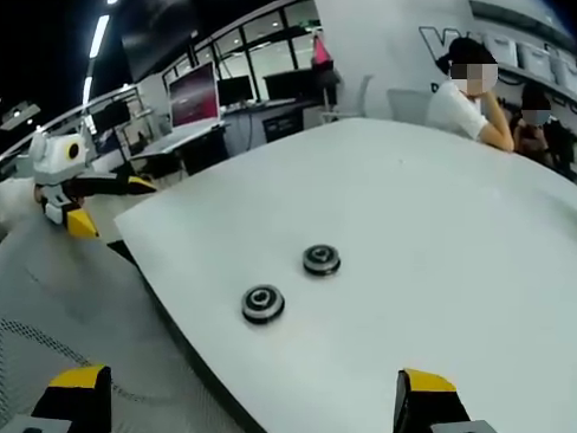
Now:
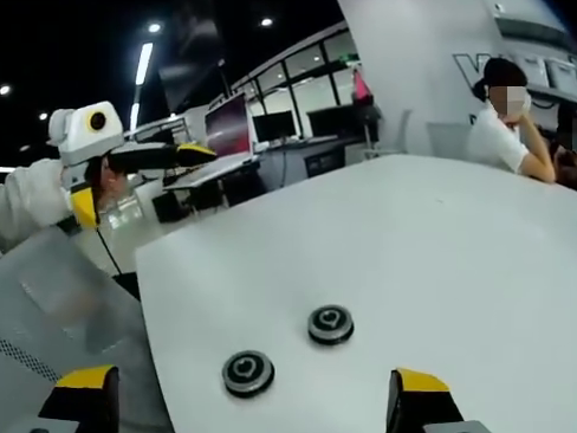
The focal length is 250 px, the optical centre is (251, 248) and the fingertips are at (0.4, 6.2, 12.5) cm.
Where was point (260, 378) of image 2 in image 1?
[273, 307]
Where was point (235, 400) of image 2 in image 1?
[253, 327]
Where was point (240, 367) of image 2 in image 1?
[257, 297]
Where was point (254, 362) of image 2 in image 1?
[268, 293]
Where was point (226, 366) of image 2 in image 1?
[244, 297]
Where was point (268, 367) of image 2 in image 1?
[280, 297]
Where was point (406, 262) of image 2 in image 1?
[376, 211]
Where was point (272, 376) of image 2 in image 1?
[283, 305]
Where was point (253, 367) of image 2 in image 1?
[268, 297]
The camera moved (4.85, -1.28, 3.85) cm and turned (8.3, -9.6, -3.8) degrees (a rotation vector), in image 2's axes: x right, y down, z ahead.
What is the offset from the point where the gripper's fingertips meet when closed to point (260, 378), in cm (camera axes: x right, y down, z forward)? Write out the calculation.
Match in image 1: (273, 307)
Lens distortion: large, but it mostly cancels out here
Without the rotation = (273, 307) rotated by (-8.3, 9.6, 3.8) degrees = (313, 352)
Disparity in x = 313 - 260 = 53 px
Pixels from centre = 313 - 251 = 62 px
Depth = (focal length · move right - pixels from centre · move ahead) / disparity = (250 · 4.85 - 62 · 3.85) / 53 = (1212.5 - 238.7) / 53 = 973.8 / 53 = 18.4 cm
Right of the camera ≈ 0.7 cm
Down from the camera ≈ 10.6 cm
Offset = (right, down, depth) - fingertips = (0.7, 10.6, 18.4) - (0.4, 6.2, 12.5) = (0.3, 4.4, 5.9) cm
Between the fingers? no
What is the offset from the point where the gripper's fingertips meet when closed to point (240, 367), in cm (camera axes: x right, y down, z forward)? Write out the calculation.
Match in image 1: (257, 297)
Lens distortion: small
Without the rotation = (257, 297) rotated by (-8.3, 9.6, 3.8) degrees = (296, 339)
Disparity in x = 296 - 240 = 56 px
Pixels from centre = 296 - 251 = 45 px
Depth = (focal length · move right - pixels from centre · move ahead) / disparity = (250 · 4.85 - 45 · 3.85) / 56 = (1212.5 - 173.25) / 56 = 1039.25 / 56 = 18.6 cm
Right of the camera ≈ -0.9 cm
Down from the camera ≈ 9.6 cm
Offset = (right, down, depth) - fingertips = (-0.9, 9.6, 18.6) - (0.4, 6.2, 12.5) = (-1.3, 3.4, 6.1) cm
Between the fingers? no
